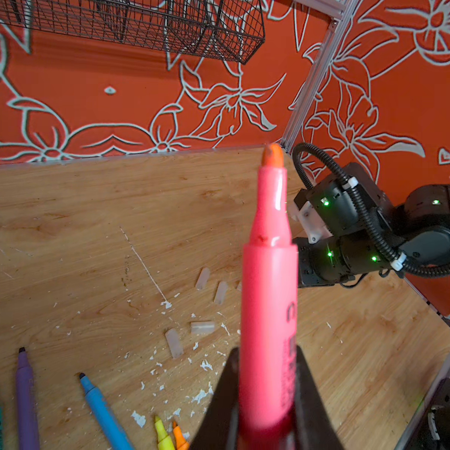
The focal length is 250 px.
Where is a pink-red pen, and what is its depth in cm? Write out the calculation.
Location: (270, 253)
Opposite edges: (241, 296), (297, 297)
Size in the image = sqrt((297 - 241)^2 + (297 - 296)^2) = 56 px
True size ≈ 1.4 cm
Distance from the camera = focal length * true size / size in the image = 250 * 1.4 / 56 = 6.2 cm
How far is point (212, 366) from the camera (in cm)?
37.3
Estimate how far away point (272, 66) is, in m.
0.706
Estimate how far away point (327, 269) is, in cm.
34.7
